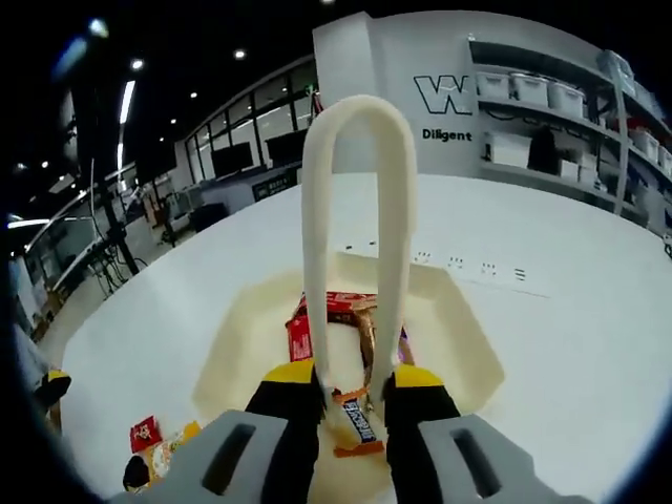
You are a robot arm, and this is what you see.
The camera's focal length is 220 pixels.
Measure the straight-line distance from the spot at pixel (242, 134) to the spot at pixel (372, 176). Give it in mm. approx. 4216 mm
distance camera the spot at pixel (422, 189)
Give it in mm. approx. 556 mm
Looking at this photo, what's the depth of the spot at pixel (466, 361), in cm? approx. 12.7 cm
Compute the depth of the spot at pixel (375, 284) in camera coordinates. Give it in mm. approx. 214 mm
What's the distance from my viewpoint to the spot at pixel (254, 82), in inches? approx. 107.3 in
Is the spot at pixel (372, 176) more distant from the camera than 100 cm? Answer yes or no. no
